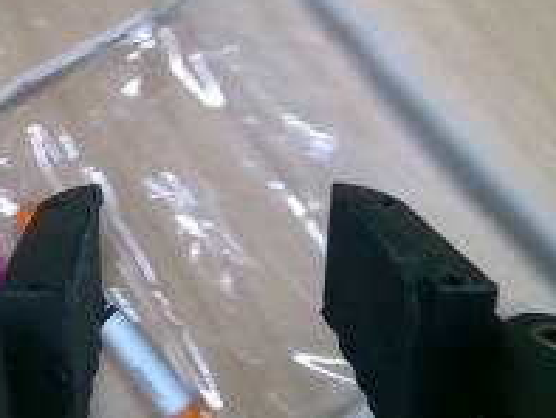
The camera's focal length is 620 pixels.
If you measured straight from point (145, 281) to point (88, 153) with a ruler, what would you get? (in centimeters) -> 7.5
Report the depth value at point (77, 176). (in centimeters) -> 31.3
Is the camera closer to point (145, 281) than to point (450, 399)? (yes/no) -> No.
What is the true 3D distance from point (450, 399) to point (77, 176)? (in centimeters) -> 26.9
Camera-to-point (328, 108) range? (in centimeters) -> 35.0
So how far is point (134, 153) from point (328, 108)? (in centimeters) -> 11.1
Where along the depth axis is point (88, 153), counting from the camera? (in centimeters) -> 31.8
